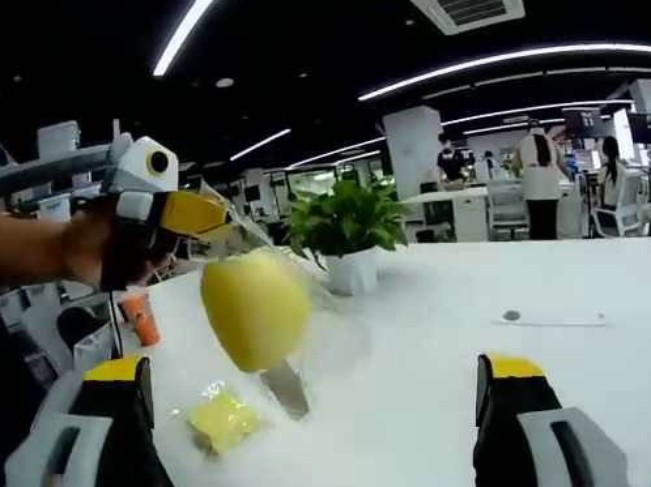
**What distance separates the surface at (451, 441) from the surface at (532, 260)?
a) 32.9 centimetres
b) 67.9 centimetres**
b

**Which one is deeper in the image, the surface at (401, 84) or the surface at (532, 260)?
a) the surface at (401, 84)
b) the surface at (532, 260)**
a

**Which is nearer in depth, the surface at (296, 214) or the surface at (498, 112)?
a) the surface at (296, 214)
b) the surface at (498, 112)**
a

**whether the surface at (315, 234) is farther from the viewer than the surface at (239, 161)
a) Yes
b) No**
b

**What distance separates the surface at (451, 441) from the camera?
a) 43.7 centimetres
b) 24.3 centimetres**
b

